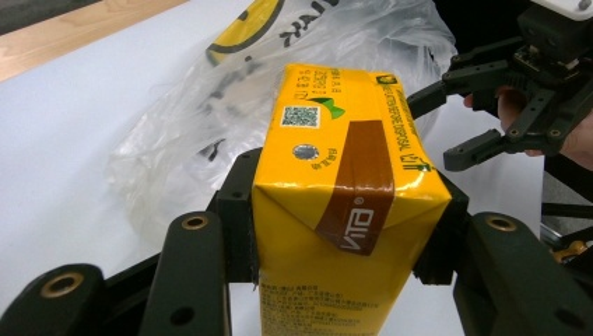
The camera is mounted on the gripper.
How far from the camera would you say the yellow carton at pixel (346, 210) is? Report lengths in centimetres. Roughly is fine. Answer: 7 centimetres.
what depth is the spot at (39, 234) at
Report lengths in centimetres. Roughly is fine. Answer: Roughly 20 centimetres.
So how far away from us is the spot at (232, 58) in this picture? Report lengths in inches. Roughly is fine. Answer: Close to 10 inches.
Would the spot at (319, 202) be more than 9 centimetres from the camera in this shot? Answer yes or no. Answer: No.
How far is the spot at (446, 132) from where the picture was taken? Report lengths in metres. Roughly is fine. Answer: 0.38 metres or so.
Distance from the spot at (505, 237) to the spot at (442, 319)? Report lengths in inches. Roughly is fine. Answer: It's about 9 inches.
